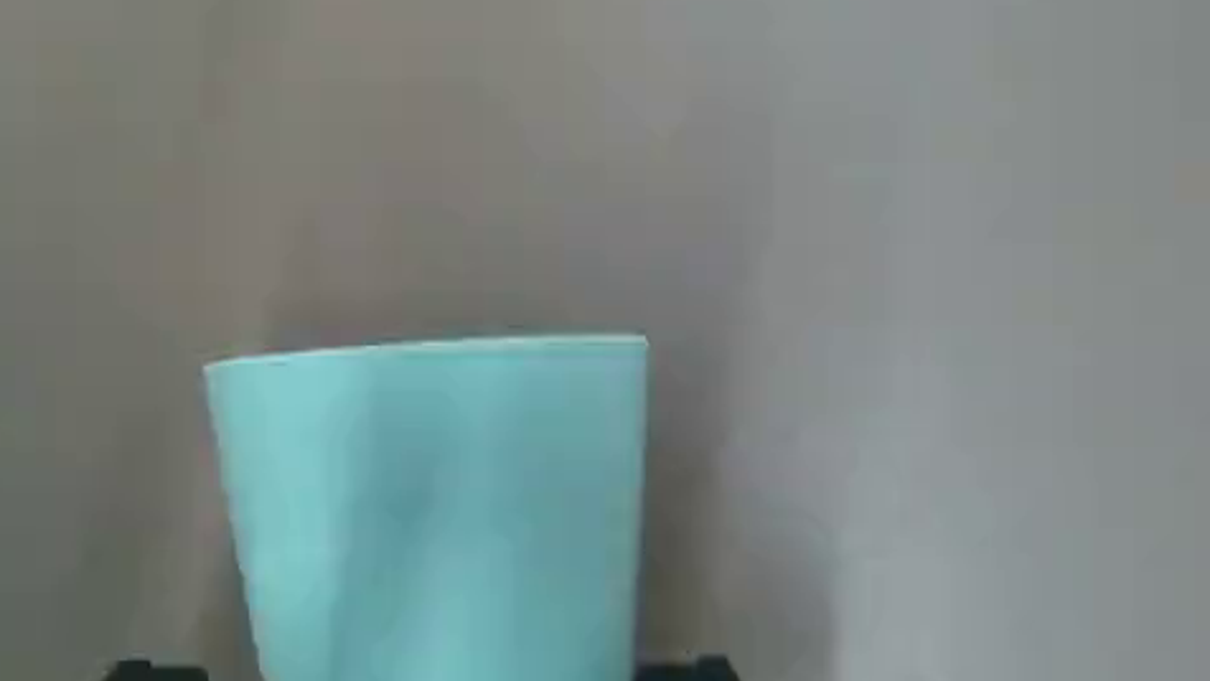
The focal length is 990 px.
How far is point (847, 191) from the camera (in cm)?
20.2
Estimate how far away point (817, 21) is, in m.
0.207
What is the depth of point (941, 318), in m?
0.196
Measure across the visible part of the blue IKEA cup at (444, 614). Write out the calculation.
Actual size ≈ 6.0 cm
Opposite edges: (255, 627), (633, 603)
Apparent size = sqrt((633 - 255)^2 + (627 - 603)^2) = 379 px
